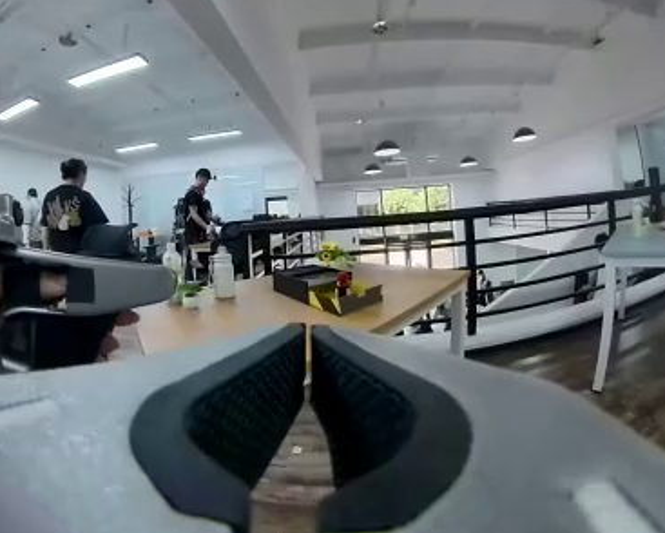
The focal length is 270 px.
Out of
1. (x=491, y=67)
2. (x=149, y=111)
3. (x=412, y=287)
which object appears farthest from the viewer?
(x=149, y=111)

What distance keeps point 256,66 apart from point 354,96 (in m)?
4.018

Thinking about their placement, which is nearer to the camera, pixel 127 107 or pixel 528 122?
pixel 127 107

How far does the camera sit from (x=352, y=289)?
3.319 ft

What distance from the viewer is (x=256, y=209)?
5737 mm

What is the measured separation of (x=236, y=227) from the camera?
216.9 cm

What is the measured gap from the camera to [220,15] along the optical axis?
3.249 feet

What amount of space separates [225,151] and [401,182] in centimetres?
413.0

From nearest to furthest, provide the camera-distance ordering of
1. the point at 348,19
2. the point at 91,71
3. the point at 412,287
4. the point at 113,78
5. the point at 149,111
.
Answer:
the point at 412,287 → the point at 91,71 → the point at 348,19 → the point at 113,78 → the point at 149,111

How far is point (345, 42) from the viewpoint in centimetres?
310.9

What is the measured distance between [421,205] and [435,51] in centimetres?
333.8

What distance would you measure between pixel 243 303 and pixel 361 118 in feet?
18.935

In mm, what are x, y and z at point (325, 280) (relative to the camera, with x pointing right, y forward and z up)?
(-25, 1002, -49)

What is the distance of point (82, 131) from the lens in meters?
4.103

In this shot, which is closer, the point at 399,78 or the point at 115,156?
the point at 399,78

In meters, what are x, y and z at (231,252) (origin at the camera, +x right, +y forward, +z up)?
(-0.826, 2.187, 0.090)

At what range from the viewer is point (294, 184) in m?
5.757

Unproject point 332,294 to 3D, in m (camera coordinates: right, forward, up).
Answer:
(0.000, 0.994, -0.100)

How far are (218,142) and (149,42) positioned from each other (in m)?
2.957

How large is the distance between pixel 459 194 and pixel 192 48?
608.2 cm

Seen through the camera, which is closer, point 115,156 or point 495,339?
point 495,339

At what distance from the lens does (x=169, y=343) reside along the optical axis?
64.9cm

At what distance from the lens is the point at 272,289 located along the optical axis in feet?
3.733
